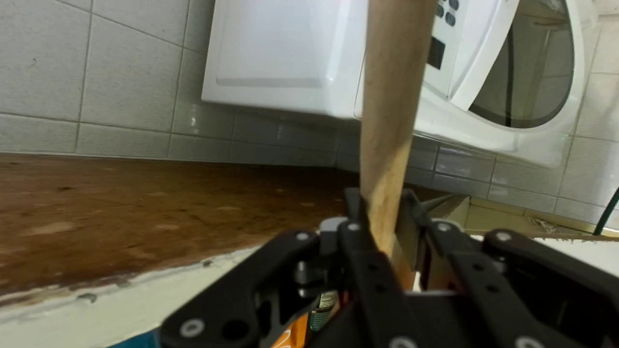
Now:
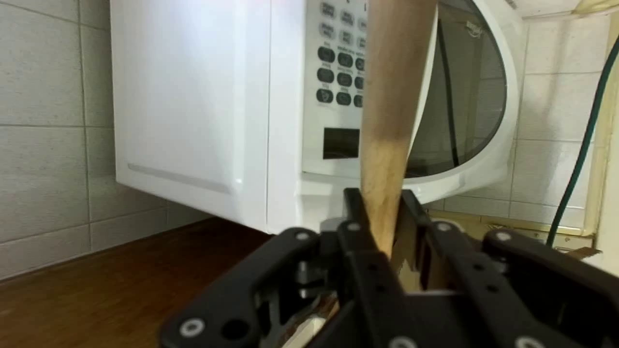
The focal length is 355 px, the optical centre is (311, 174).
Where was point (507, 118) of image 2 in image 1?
[569, 104]
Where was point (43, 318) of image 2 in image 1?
[142, 177]
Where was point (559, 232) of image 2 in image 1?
[603, 234]
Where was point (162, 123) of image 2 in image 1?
[260, 37]
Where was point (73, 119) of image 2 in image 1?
[175, 37]
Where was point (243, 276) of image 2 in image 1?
on the gripper
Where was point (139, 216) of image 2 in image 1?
[209, 142]
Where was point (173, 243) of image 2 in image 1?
[236, 169]
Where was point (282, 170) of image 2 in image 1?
hidden
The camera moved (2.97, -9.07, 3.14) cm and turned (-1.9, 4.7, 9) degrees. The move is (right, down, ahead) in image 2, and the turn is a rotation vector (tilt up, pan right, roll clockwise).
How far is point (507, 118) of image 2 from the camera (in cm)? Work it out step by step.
Match in image 1: (569, 104)
Lens distortion: small
With the camera's turn undone = (569, 104) rotated by (1.9, -4.7, -9) degrees = (515, 60)
Disparity in y = 60 - 118 = -58 px
Pixels from centre = 60 - 174 = -114 px
Depth = (focal length * move down - pixels from centre * move ahead) / disparity = (355 * (-9.07) - (-114) * 3.14) / (-58) = (-3219.85 - (-357.96)) / (-58) = -2861.89 / (-58) = 49.3 cm
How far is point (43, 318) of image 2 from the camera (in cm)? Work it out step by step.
Match in image 1: (142, 177)
Lens distortion: small
With the camera's turn undone = (142, 177) rotated by (1.9, -4.7, -9) degrees = (107, 195)
Disparity in y = 195 - 318 = -123 px
Pixels from centre = 195 - 174 = 21 px
Depth = (focal length * move down - pixels from centre * move ahead) / disparity = (355 * (-9.07) - 21 * 3.14) / (-123) = (-3219.85 - 65.94) / (-123) = -3285.79 / (-123) = 26.7 cm
